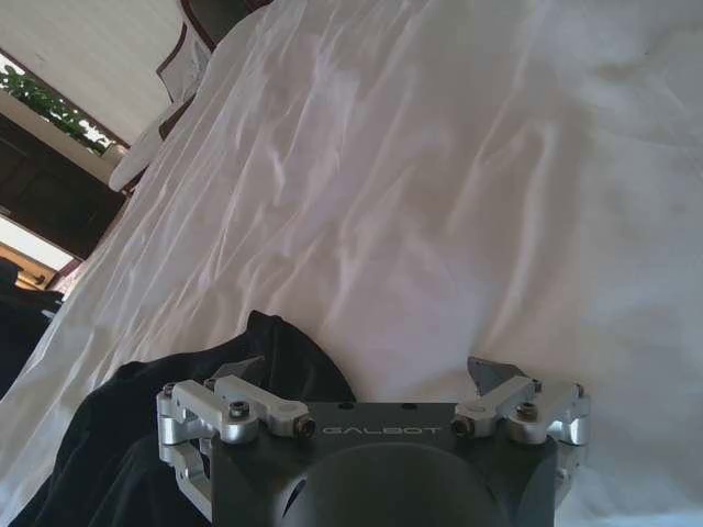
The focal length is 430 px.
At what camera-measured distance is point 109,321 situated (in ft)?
1.90

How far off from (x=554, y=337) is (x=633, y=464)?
0.05m

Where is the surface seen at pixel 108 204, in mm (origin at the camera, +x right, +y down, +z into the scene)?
(-2580, -685, 4628)

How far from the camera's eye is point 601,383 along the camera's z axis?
0.16 meters

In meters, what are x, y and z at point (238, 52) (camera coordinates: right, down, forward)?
(-0.283, -0.571, 1.127)

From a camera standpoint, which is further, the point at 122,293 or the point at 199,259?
the point at 122,293

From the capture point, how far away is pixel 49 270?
14.510ft

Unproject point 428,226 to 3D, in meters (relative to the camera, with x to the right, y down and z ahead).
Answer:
(0.052, -0.026, 0.271)

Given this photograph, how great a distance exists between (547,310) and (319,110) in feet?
1.19

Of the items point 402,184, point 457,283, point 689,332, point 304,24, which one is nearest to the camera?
point 689,332

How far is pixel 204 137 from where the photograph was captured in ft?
2.63

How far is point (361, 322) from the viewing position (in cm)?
26.6

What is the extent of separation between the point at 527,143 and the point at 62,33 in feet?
14.06

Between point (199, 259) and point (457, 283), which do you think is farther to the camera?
point (199, 259)

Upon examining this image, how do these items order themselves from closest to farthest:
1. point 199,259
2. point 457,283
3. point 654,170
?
point 654,170
point 457,283
point 199,259

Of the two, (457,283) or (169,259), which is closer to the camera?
(457,283)

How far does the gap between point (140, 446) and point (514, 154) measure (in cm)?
30.4

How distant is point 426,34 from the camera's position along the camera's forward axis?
40.5 centimetres

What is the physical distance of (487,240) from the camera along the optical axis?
0.770 ft

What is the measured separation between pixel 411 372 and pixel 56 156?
5.26 metres

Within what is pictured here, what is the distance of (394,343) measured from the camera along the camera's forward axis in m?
0.24

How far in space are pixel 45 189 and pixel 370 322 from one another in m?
5.04

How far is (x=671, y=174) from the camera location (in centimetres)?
18.3
